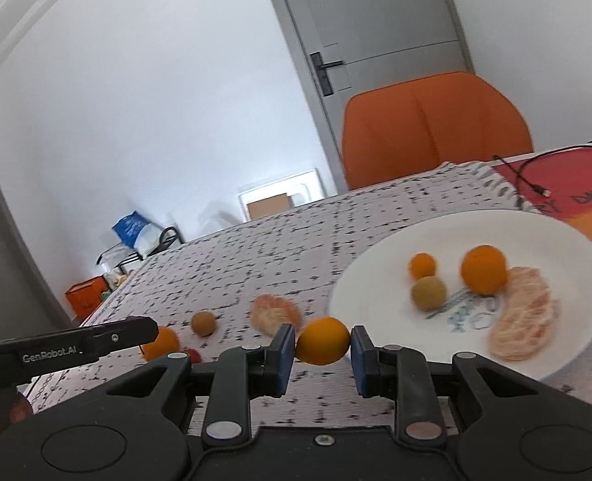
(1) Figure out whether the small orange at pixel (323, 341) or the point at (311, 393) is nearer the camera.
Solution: The small orange at pixel (323, 341)
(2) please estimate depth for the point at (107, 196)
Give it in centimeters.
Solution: Roughly 202.7 centimeters
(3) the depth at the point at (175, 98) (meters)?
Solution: Roughly 1.712 meters
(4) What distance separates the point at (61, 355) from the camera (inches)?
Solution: Roughly 5.5 inches
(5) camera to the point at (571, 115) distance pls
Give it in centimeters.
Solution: Roughly 74.9 centimeters
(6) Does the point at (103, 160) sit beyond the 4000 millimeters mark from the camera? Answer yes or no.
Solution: No
